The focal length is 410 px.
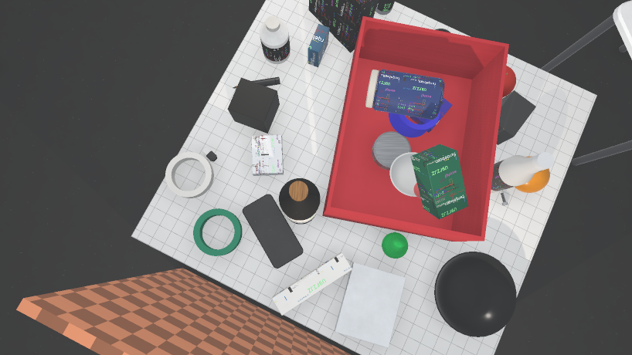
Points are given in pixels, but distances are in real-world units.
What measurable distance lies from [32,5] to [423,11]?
1.603m

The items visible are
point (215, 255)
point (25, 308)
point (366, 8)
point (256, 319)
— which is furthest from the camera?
point (256, 319)

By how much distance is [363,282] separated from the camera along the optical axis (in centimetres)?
89.2

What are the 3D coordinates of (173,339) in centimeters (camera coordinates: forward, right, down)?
(80.1, -27.8, 31.5)

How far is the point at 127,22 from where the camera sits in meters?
1.666

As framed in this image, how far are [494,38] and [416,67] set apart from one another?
0.915m

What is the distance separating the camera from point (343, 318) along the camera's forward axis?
879 millimetres

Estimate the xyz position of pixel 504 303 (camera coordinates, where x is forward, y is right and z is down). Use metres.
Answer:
(0.888, 0.408, 0.273)

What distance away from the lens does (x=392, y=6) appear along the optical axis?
3.262 feet

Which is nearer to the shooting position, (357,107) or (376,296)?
(376,296)

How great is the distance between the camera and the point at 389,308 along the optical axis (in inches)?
34.82

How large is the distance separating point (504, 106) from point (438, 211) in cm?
31.1

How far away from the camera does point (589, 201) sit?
159.4 cm

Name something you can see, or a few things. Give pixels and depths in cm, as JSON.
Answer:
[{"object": "bottle", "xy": [275, 40], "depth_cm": 89.0}, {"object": "box", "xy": [344, 7], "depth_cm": 86.0}]

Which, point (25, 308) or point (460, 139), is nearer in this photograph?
point (25, 308)

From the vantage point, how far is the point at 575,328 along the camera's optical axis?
1.516 m

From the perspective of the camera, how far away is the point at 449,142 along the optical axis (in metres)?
0.966

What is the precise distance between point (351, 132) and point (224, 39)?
0.950m
